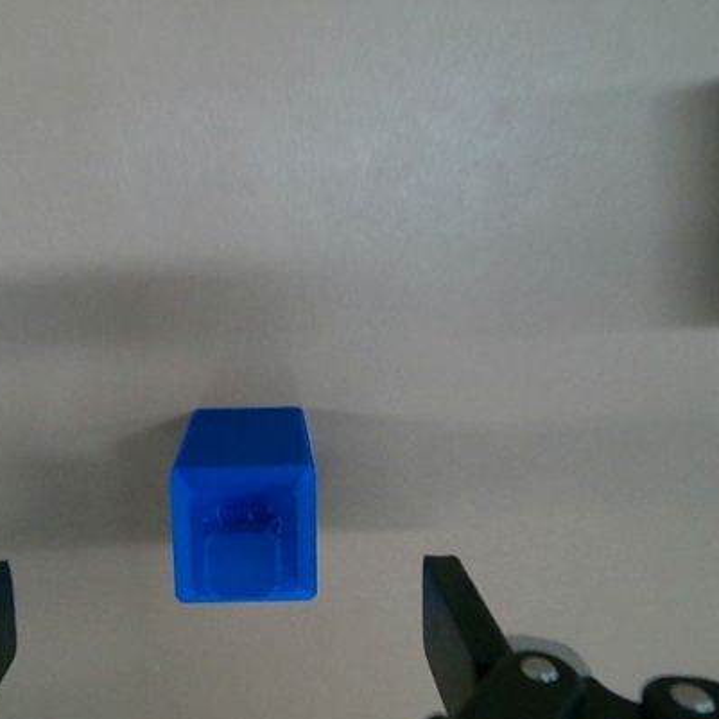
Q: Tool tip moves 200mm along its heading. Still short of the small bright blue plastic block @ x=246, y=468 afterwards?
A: no
